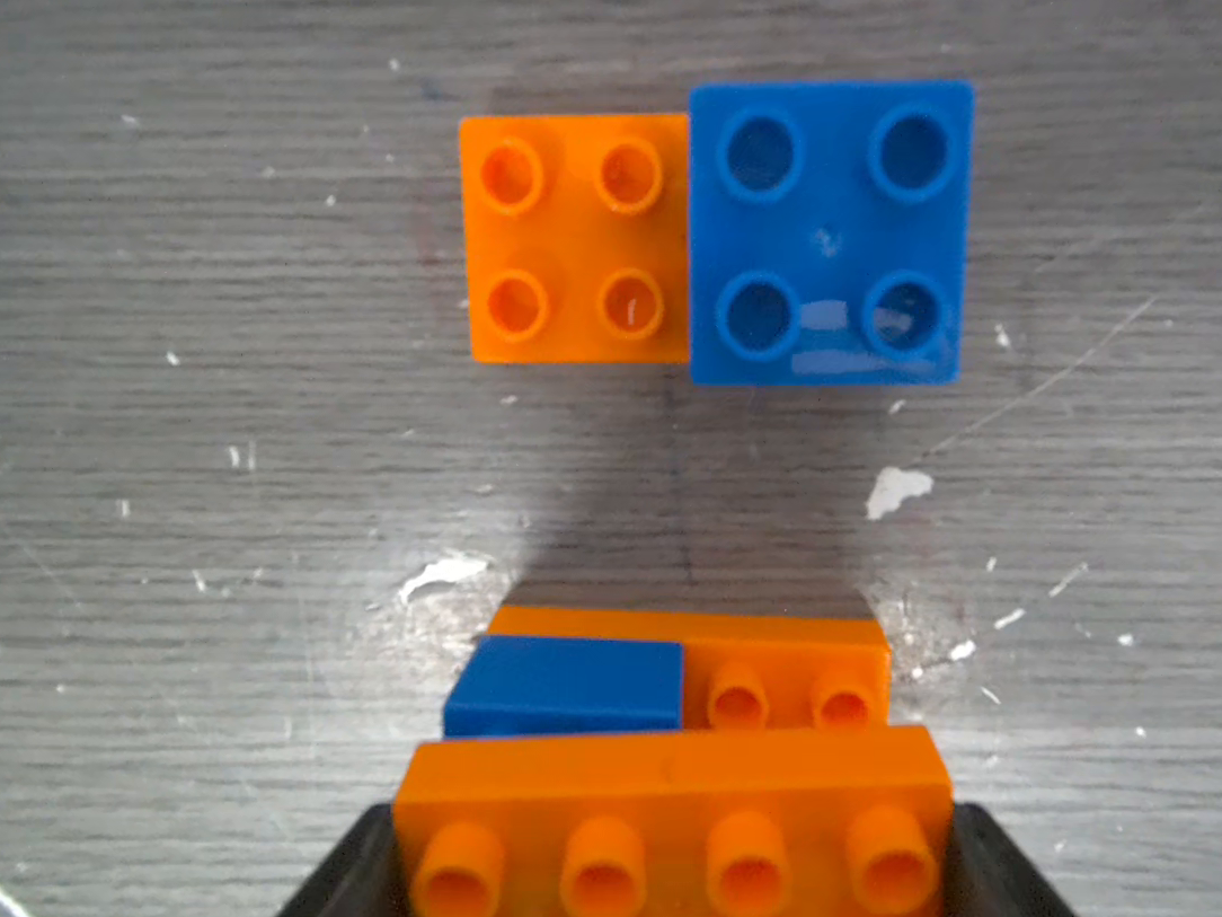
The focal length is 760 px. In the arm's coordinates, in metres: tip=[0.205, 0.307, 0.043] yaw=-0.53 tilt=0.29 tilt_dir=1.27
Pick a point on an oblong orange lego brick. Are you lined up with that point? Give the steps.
Oblong orange lego brick: pixel (770, 669)
Spot straight below the gripper: (701, 839)
Gap right in the picture ≈ 0.010 m
Gap up in the picture ≈ 0.011 m
Picture right, in the arm's axes = (cos(yaw), sin(yaw)) = (cos(-0.53), sin(-0.53)) = (0.863, -0.506)
Picture up, in the arm's axes = (-sin(yaw), cos(yaw)) = (0.506, 0.863)
Move = gap right × picture right + gap up × picture up = 0.010 × (0.863, -0.506) + 0.011 × (0.506, 0.863) = (0.014, 0.004) m
Target = tip + move = (0.205, 0.307) + (0.014, 0.004) = (0.219, 0.311) m
Distance to move = √(0.014² + 0.004²) = 0.015 m
Lined up (within 0.02 m)? 0.015 < 0.02, so yes
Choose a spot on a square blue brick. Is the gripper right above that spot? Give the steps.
Square blue brick: pixel (831, 170)
Spot straight below the gripper: (701, 839)
Gap right in the picture ≈ 0.014 m
Gap up in the picture ≈ 0.075 m
Picture right, in the arm's axes = (cos(yaw), sin(yaw)) = (cos(-0.53), sin(-0.53)) = (0.863, -0.506)
Picture up, in the arm's axes = (-sin(yaw), cos(yaw)) = (0.506, 0.863)
Move = gap right × picture right + gap up × picture up = 0.014 × (0.863, -0.506) + 0.075 × (0.506, 0.863) = (0.050, 0.058) m
Target = tip + move = (0.205, 0.307) + (0.050, 0.058) = (0.255, 0.365) m
Distance to move = √(0.050² + 0.058²) = 0.077 m
Lined up (within 0.02 m)? 0.077 ≥ 0.02, so no
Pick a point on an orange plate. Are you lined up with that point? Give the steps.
Orange plate: pixel (575, 185)
Spot straight below the gripper: (701, 839)
Gap right in the picture ≈ -0.019 m
Gap up in the picture ≈ 0.076 m
Picture right, in the arm's axes = (cos(yaw), sin(yaw)) = (cos(-0.53), sin(-0.53)) = (0.863, -0.506)
Picture up, in the arm's axes = (-sin(yaw), cos(yaw)) = (0.506, 0.863)
Move = gap right × picture right + gap up × picture up = -0.019 × (0.863, -0.506) + 0.076 × (0.506, 0.863) = (0.022, 0.075) m
Target = tip + move = (0.205, 0.307) + (0.022, 0.075) = (0.227, 0.382) m
Distance to move = √(0.022² + 0.075²) = 0.078 m
Lined up (within 0.02 m)? 0.078 ≥ 0.02, so no
